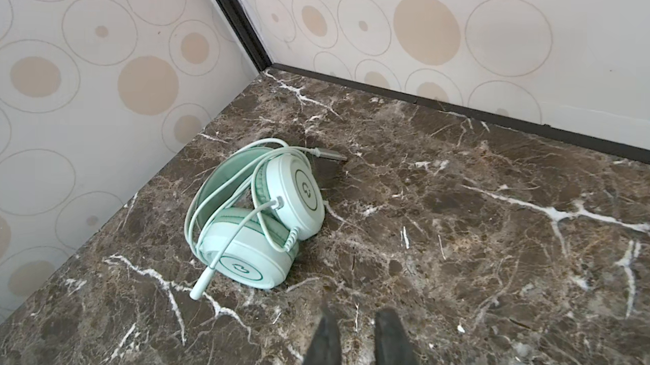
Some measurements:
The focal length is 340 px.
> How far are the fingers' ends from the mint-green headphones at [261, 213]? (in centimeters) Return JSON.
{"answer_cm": 28.7}
